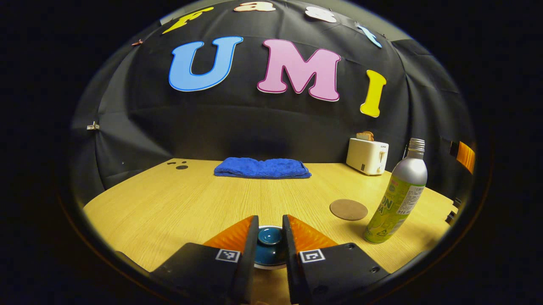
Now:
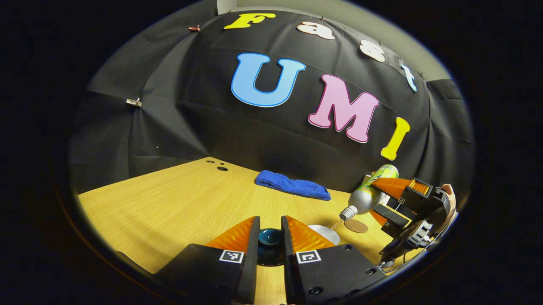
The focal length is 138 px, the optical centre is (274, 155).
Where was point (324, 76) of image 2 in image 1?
[266, 41]
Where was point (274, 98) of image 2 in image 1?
[213, 77]
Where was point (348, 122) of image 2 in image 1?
[309, 81]
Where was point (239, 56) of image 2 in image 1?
[174, 51]
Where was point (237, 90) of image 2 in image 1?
[175, 82]
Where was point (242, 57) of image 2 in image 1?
[177, 50]
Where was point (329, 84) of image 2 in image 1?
[274, 48]
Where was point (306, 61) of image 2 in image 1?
[244, 34]
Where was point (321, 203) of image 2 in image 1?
[298, 183]
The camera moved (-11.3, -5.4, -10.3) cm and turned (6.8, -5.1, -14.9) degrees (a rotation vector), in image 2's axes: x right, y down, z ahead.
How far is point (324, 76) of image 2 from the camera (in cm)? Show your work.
In image 1: (266, 41)
Lens distortion: too large to triangulate
Depth: about 57.3 cm
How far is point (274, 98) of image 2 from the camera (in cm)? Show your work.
In image 1: (213, 77)
Lens distortion: too large to triangulate
Depth: about 61.0 cm
